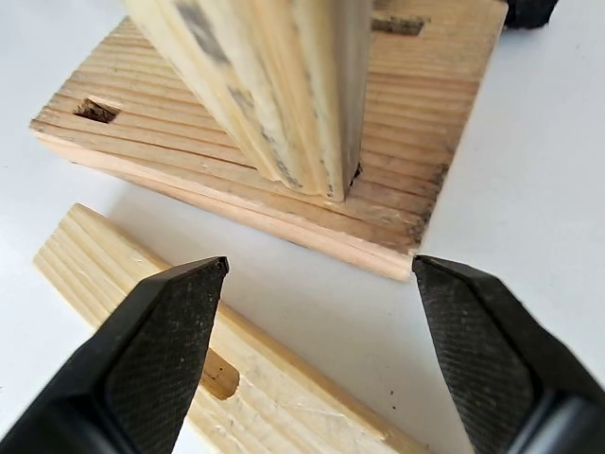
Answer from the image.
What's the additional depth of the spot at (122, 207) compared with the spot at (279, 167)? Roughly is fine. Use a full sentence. The depth gap between the spot at (279, 167) and the farther spot at (122, 207) is 7 centimetres.
